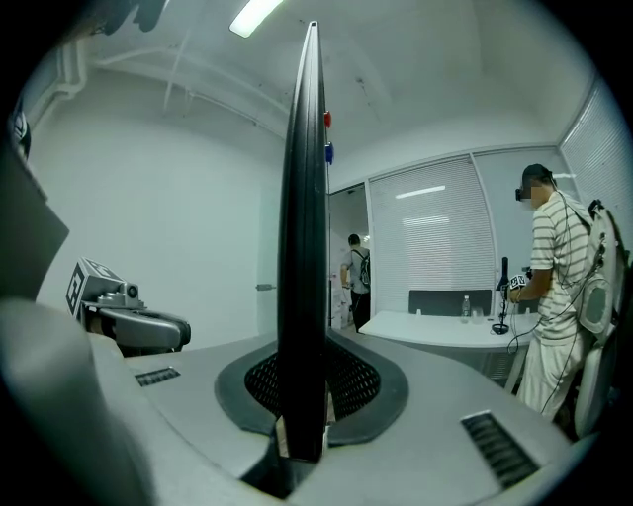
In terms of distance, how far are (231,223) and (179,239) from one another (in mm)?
558

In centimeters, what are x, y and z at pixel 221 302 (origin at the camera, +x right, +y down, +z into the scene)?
(-97.8, 52.0, 131.8)

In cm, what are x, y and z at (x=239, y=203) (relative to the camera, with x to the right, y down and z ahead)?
(-89.8, -55.9, 156.9)

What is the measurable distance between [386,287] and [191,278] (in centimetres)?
194.4

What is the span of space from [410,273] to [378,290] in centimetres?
38.8

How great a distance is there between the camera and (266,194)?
6.004ft

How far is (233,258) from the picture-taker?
58.07 inches

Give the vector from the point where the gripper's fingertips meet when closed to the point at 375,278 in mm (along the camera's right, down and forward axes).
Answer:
(641, 242, 1472)

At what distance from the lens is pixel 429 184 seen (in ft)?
4.224

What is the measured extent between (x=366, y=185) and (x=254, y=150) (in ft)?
5.151

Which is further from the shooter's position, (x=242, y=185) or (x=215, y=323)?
(x=242, y=185)

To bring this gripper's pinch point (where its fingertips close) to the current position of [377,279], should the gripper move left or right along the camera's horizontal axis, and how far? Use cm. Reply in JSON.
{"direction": "right", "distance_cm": 65.8}

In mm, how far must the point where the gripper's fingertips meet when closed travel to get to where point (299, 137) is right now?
119

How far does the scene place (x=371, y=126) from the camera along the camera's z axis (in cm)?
173.4

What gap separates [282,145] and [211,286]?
2.262 metres

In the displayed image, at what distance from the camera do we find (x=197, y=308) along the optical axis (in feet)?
3.745

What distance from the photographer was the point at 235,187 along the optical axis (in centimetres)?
154.1

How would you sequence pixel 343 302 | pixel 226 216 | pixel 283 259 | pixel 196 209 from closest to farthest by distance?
pixel 283 259
pixel 196 209
pixel 226 216
pixel 343 302

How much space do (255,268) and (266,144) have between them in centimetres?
179.7

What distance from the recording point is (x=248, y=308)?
4.996ft

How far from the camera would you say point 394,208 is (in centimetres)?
151.6

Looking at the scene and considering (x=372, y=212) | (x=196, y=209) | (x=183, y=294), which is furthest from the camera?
(x=372, y=212)

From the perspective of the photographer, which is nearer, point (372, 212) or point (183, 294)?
point (183, 294)

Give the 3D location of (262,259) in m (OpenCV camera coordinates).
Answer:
(-0.657, 0.094, 1.717)

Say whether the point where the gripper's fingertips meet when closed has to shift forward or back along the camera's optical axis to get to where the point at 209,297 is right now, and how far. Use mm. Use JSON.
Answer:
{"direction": "forward", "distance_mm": 1135}

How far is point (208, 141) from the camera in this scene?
50.62 inches
